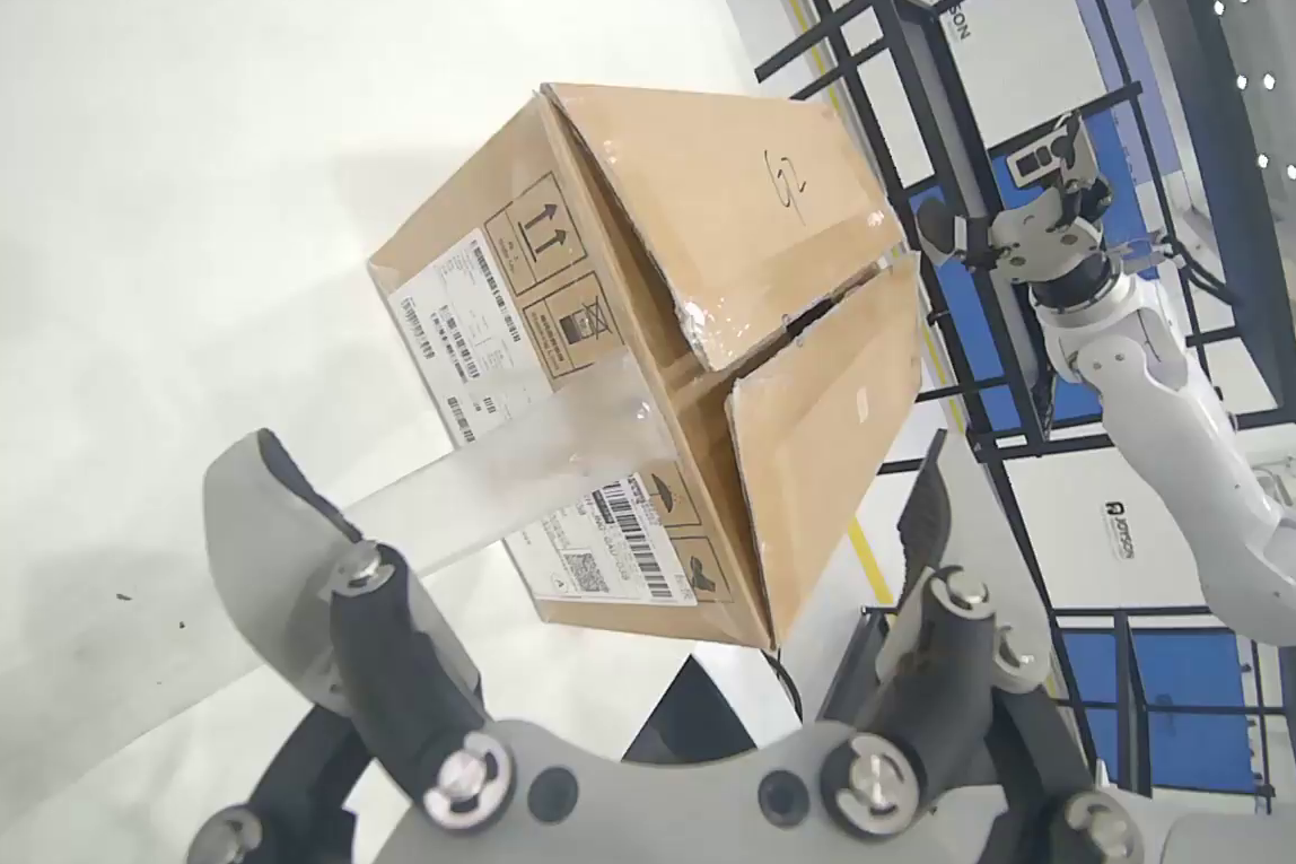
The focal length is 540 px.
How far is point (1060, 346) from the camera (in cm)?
48.7
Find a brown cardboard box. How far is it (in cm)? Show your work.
Pixel: (671, 228)
Opposite edges: (553, 85), (806, 595)
Size in pixels = sqrt((806 - 553)^2 + (595 - 85)^2) = 569 px
Physical size ≈ 23.6 cm
Distance from the camera = focal length * physical size / size in pixels = 540 * 23.6 / 569 = 22.4 cm
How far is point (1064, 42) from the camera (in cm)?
216.7
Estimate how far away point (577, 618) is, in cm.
31.3
